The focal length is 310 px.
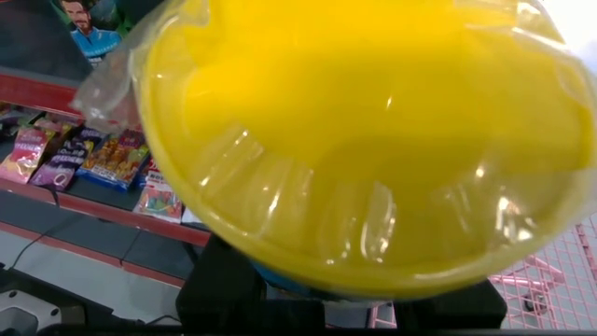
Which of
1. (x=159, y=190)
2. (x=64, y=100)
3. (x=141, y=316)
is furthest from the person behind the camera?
(x=141, y=316)

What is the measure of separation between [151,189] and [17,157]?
43.5cm

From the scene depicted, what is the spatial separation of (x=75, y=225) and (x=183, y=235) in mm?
724

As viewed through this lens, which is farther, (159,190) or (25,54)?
(159,190)

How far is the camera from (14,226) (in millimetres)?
1200

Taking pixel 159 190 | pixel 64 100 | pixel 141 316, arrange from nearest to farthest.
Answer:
pixel 64 100, pixel 159 190, pixel 141 316

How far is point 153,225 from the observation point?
76.6 centimetres

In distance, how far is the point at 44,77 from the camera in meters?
0.413

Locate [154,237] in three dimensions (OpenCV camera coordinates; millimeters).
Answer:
(-538, 261, 1153)

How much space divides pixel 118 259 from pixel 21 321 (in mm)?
859

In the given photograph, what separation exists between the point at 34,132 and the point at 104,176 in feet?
1.008

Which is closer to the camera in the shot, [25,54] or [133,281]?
[25,54]

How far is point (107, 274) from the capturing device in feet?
3.757

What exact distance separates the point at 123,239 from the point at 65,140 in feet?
1.444

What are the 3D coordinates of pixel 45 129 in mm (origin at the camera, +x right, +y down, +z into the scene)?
(-735, -114, 893)

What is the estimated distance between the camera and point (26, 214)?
1.223 metres

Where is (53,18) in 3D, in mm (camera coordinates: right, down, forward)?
(-408, -251, 513)

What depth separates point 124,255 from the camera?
112.3 cm

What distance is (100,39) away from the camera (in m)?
0.326

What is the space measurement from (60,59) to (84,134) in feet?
1.757

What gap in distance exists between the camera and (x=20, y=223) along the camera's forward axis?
3.955ft

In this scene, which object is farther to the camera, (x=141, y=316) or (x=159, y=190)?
(x=141, y=316)

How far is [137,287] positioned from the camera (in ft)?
3.670
